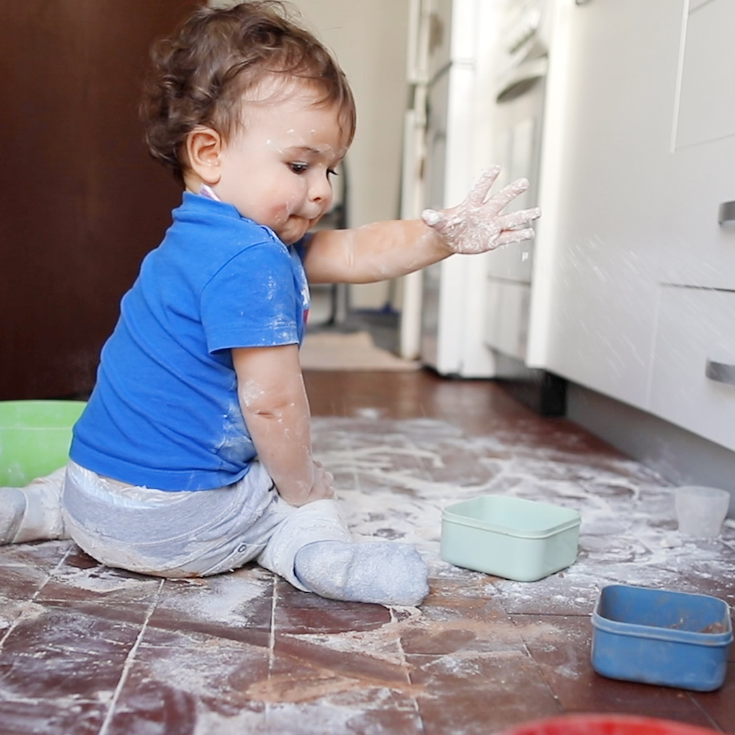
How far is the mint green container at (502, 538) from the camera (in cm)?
94.0
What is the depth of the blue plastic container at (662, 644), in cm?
68.4
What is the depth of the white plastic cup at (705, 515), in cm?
109.1
